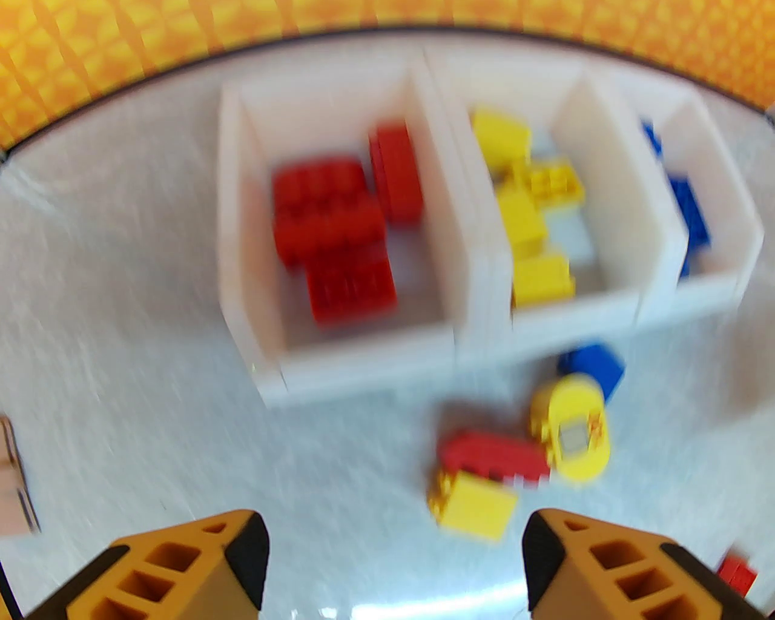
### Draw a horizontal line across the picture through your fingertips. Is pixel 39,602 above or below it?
Below

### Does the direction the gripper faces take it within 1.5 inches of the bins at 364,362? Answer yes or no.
Yes

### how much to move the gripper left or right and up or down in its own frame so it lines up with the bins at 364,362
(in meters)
Left by 0.001 meters, then down by 0.027 meters

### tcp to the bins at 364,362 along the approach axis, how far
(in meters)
0.112 meters

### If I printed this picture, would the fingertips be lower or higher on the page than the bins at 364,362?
Lower

